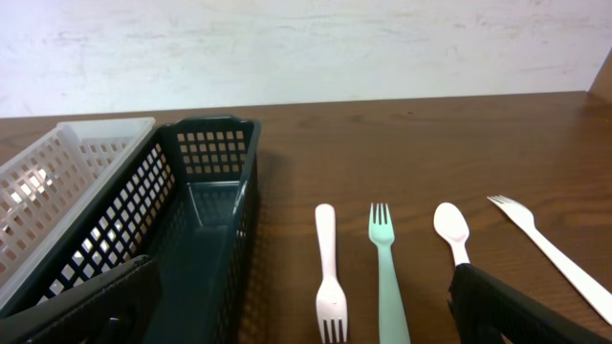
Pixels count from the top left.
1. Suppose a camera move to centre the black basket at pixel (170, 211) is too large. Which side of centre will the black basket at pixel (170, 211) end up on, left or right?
right
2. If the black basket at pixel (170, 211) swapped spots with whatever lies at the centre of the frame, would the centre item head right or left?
left
